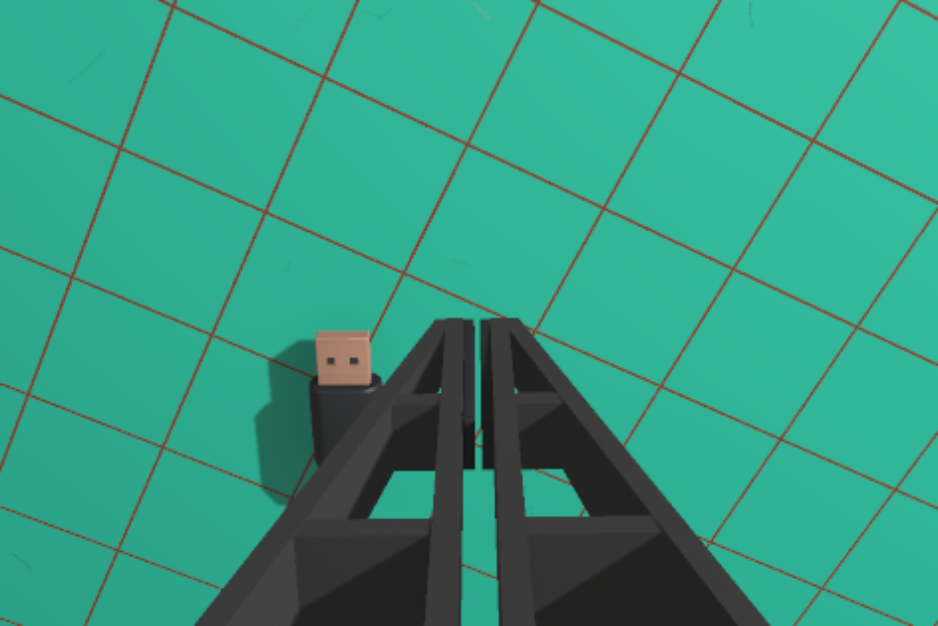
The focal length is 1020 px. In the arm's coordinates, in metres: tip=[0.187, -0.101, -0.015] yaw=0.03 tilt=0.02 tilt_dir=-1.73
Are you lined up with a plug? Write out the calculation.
Plug: pixel (340, 386)
Where the gripper would land: (477, 172)
Gap right in the picture ≈ -0.031 m
Gap up in the picture ≈ -0.049 m
Picture right, in the arm's axes = (cos(yaw), sin(yaw)) = (cos(0.03), sin(0.03)) = (1.000, 0.030)
Picture up, in the arm's axes = (-sin(yaw), cos(yaw)) = (-0.030, 1.000)
Move = gap right × picture right + gap up × picture up = -0.031 × (1.000, 0.030) + (-0.049) × (-0.030, 1.000) = (-0.030, -0.050) m
Target = tip + move = (0.187, -0.101) + (-0.030, -0.050) = (0.157, -0.151) m
Distance to move = √((-0.030)² + (-0.050)²) = 0.058 m
Lined up (within 0.02 m)? 0.058 ≥ 0.02, so no
